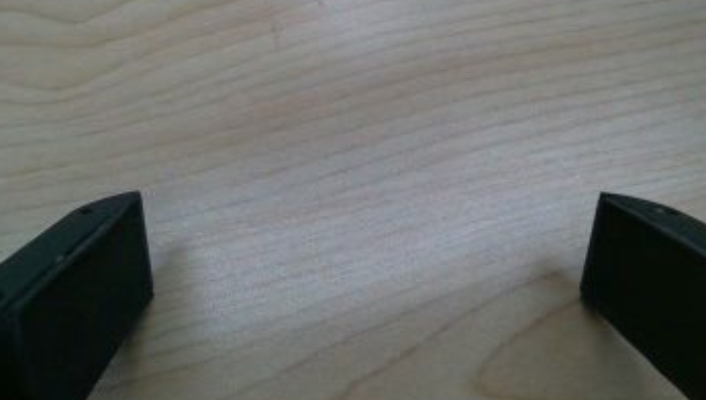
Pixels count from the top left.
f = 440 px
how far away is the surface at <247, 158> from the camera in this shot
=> ~10.9 cm
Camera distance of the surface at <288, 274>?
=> ~9.8 cm
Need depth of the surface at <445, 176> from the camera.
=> ~11.0 cm
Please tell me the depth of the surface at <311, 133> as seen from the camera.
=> ~11.3 cm
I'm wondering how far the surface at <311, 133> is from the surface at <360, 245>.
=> ~3.2 cm
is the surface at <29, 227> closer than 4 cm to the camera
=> no
